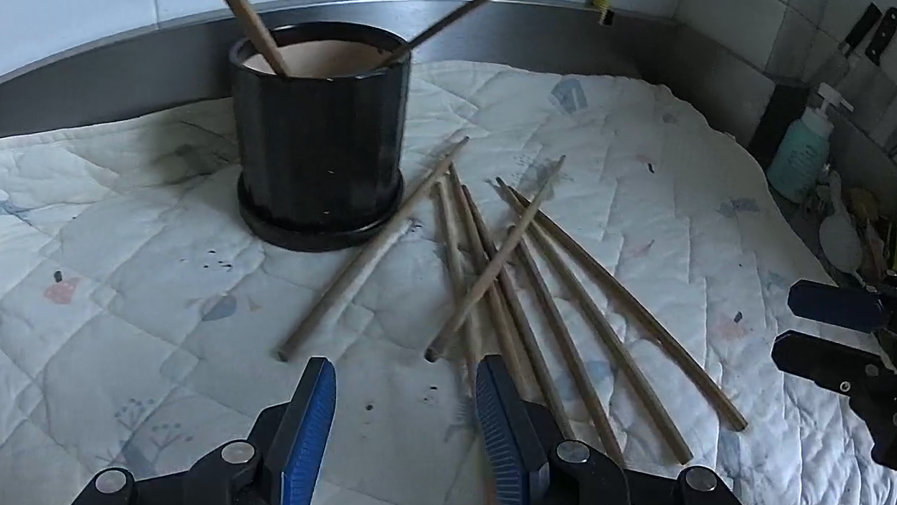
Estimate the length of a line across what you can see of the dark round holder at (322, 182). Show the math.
True size ≈ 9.5 cm
Edge pixels: (238, 143), (400, 152)
Size in pixels = √((400 - 238)² + (152 - 143)²) = 162 px
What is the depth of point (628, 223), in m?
0.32
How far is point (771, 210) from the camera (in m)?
0.36
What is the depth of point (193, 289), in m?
0.23
